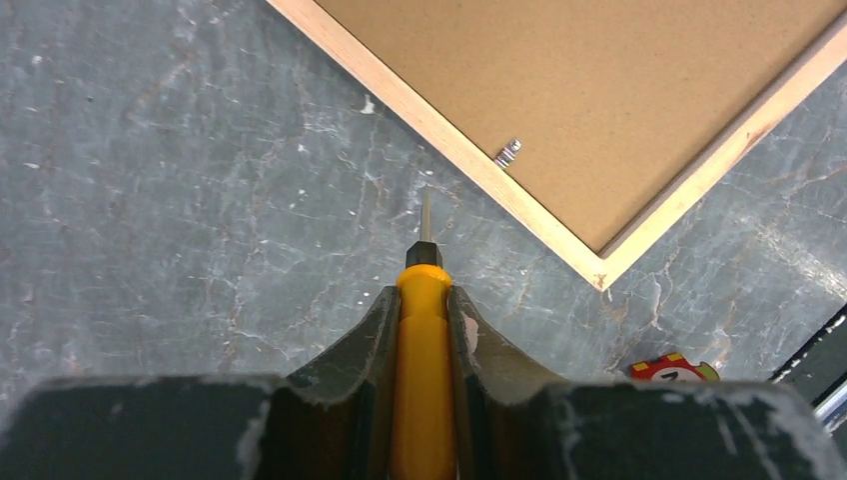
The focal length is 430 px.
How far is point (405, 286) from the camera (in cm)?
13.5
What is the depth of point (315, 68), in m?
0.240
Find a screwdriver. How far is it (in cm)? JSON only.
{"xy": [422, 425], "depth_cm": 9.2}
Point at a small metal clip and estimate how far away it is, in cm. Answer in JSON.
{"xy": [506, 154], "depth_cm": 25.0}
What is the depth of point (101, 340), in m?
0.288
